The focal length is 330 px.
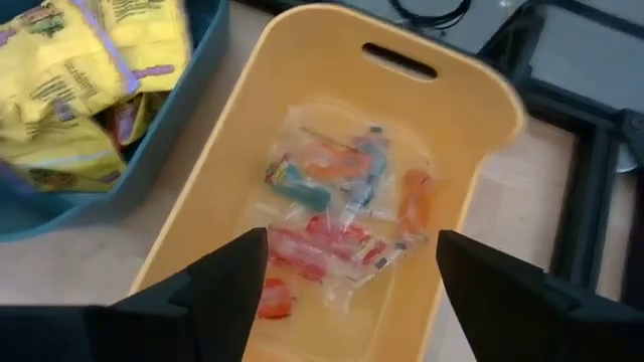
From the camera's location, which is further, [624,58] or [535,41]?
[624,58]

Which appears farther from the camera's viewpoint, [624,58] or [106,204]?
[624,58]

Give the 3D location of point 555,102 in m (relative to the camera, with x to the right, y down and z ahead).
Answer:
(0.177, -0.062, 0.245)

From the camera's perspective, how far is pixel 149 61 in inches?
7.74

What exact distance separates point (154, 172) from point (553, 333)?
215mm

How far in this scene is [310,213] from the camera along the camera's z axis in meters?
0.222

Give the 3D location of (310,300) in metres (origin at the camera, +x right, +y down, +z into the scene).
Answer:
(-0.008, 0.075, 0.211)

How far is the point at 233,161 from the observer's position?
0.589 feet

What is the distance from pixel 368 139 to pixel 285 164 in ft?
0.206

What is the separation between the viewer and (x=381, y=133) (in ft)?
0.780

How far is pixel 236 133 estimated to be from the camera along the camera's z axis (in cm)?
17.1

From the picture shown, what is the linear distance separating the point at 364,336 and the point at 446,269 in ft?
0.426

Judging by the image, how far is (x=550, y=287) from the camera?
66mm

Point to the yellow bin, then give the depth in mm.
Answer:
(473, 151), 191 mm

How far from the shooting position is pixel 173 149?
22.8 cm

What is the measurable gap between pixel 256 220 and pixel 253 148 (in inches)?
1.98

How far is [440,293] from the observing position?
175mm

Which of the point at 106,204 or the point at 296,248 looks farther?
the point at 296,248
